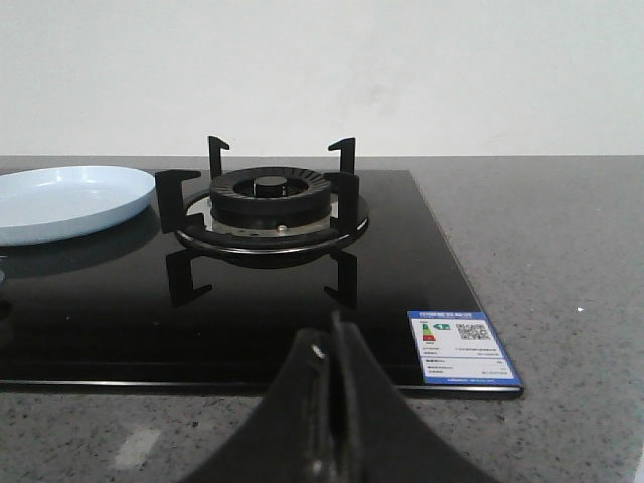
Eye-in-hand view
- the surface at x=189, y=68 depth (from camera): 68.3 centimetres
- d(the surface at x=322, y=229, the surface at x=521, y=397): 20.3 centimetres
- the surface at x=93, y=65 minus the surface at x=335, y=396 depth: 58.8 centimetres
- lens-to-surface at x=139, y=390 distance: 24.2 centimetres
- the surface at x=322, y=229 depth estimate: 40.1 centimetres
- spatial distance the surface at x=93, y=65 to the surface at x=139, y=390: 57.5 centimetres
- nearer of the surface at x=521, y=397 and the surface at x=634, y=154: the surface at x=521, y=397
